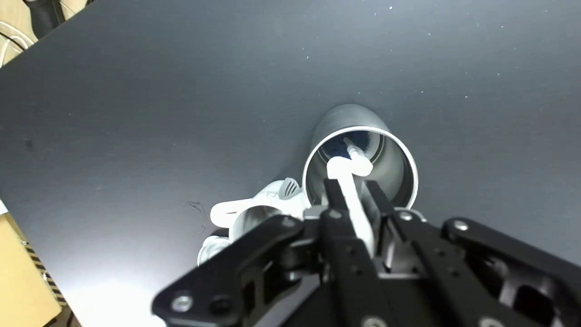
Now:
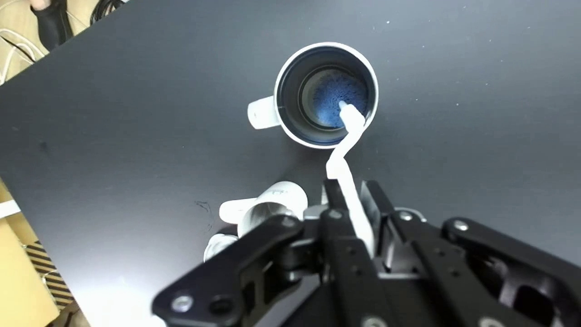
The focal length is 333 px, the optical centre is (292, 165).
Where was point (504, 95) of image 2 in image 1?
[517, 87]
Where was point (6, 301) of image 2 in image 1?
[6, 298]
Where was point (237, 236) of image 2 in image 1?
[229, 239]
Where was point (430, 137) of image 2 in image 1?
[436, 133]
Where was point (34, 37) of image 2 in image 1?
[27, 29]
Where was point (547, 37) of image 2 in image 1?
[566, 23]
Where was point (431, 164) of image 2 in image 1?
[438, 162]
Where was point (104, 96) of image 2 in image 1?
[90, 91]
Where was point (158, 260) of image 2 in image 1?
[151, 263]
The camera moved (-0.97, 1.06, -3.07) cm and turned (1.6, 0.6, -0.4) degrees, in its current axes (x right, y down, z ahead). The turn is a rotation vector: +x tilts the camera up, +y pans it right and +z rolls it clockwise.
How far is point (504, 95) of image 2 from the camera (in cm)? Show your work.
Match in image 1: (517, 87)
Lens distortion: small
With the camera's turn undone = (517, 87) rotated by (-1.6, -0.6, 0.4) degrees = (511, 99)
Shift in x = 511 - 504 = 7 px, too small to triangulate
Depth by eye: about 46.4 cm
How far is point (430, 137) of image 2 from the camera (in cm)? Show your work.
Match in image 1: (436, 133)
Lens distortion: small
With the camera's turn undone = (436, 133) rotated by (-1.6, -0.6, 0.4) degrees = (432, 143)
Shift in y = 143 - 137 = 6 px, too small to triangulate
Depth by eye: about 48.8 cm
